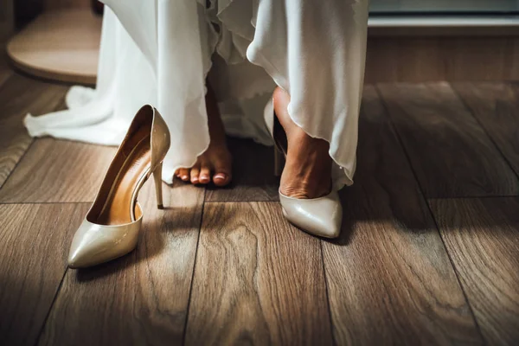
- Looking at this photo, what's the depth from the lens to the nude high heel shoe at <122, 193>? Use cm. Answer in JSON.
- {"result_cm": 107.2}
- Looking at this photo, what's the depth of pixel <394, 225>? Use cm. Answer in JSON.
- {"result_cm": 106.7}
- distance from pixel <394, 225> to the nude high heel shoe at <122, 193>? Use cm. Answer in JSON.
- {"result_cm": 33.2}
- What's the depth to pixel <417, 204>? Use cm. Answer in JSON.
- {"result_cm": 111.1}
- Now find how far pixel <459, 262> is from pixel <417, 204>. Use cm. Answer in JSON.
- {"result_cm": 13.2}
